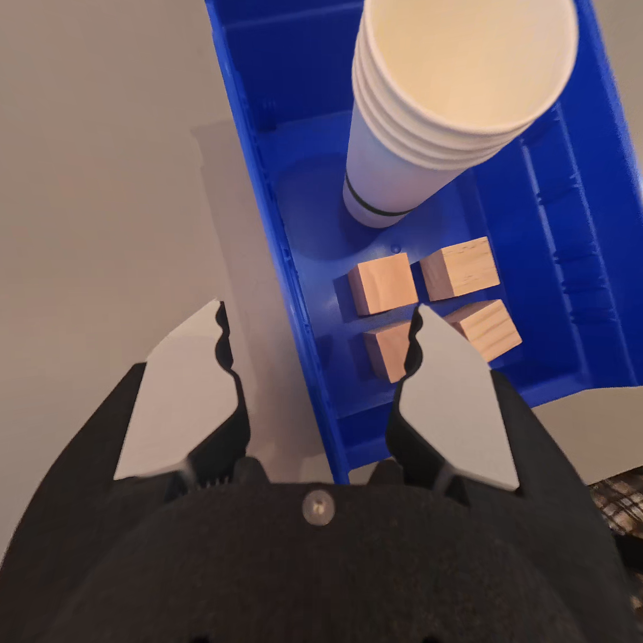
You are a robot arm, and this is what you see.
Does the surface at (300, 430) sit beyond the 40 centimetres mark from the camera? no
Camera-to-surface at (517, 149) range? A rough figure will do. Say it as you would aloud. twenty-one centimetres
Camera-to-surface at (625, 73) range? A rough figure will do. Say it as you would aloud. twenty-seven centimetres
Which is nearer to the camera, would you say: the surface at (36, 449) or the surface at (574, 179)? the surface at (574, 179)
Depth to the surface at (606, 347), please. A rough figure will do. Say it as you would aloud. nineteen centimetres
